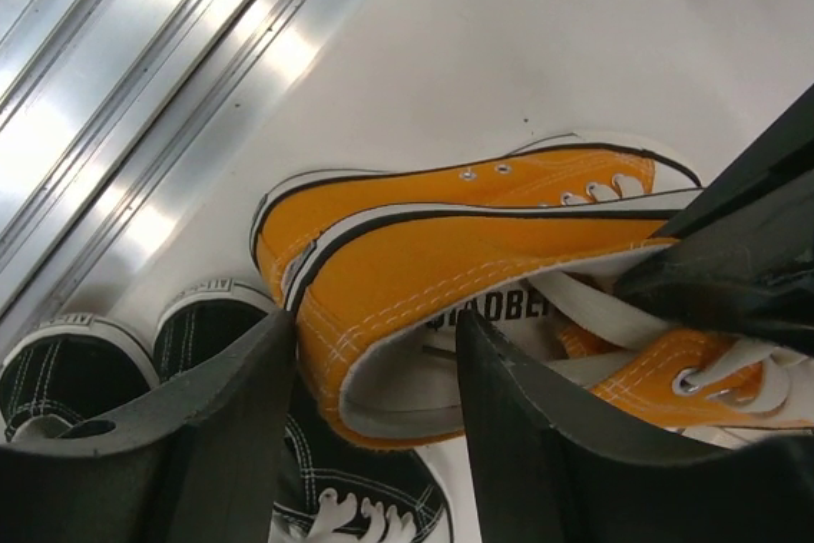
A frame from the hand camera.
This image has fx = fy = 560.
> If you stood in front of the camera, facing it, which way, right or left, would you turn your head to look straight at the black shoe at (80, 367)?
Right
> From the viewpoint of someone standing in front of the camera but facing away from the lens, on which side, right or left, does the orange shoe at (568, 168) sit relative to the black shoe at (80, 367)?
Right
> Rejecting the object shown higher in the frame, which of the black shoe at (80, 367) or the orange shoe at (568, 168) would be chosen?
The black shoe
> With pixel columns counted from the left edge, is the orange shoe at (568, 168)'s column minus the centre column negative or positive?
Positive
